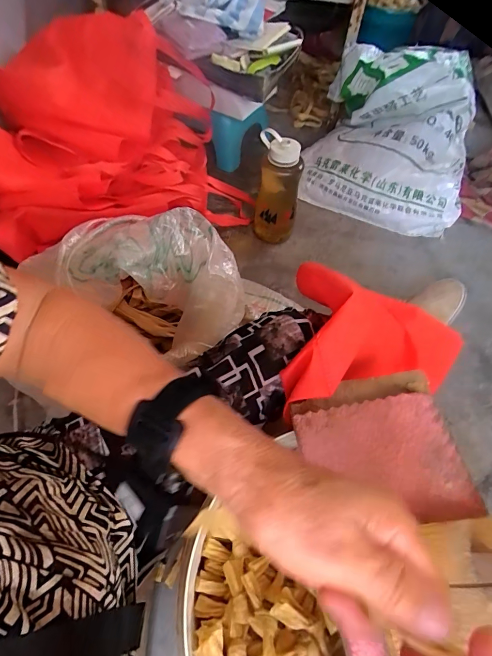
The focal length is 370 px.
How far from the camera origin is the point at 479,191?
1105 mm

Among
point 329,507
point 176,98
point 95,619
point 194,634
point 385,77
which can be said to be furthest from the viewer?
point 385,77

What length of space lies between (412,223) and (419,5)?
984 mm

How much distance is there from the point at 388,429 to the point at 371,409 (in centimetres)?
2.5

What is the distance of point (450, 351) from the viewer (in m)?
0.61

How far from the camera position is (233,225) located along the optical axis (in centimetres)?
96.7

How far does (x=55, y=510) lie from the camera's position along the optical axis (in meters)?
0.29

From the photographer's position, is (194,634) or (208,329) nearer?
(194,634)

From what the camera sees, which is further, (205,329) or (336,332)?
(205,329)

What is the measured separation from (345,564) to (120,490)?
150 mm

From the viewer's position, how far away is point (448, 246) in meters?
1.02

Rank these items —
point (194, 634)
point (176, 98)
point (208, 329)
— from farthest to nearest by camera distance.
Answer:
1. point (176, 98)
2. point (208, 329)
3. point (194, 634)

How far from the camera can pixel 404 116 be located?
1028 millimetres

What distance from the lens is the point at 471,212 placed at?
1.07m

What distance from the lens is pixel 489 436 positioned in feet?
2.31

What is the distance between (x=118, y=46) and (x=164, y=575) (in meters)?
1.09

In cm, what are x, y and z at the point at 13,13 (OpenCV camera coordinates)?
(-55.6, -75.2, 88.2)

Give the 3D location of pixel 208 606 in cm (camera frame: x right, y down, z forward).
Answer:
(-3.5, 26.4, 34.9)

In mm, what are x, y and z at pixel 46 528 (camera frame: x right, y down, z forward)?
(-146, 146, 269)

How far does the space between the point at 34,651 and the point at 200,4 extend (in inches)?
41.33

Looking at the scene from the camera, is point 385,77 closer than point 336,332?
No

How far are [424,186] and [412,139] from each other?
0.401ft

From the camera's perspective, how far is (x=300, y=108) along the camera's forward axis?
4.392 feet
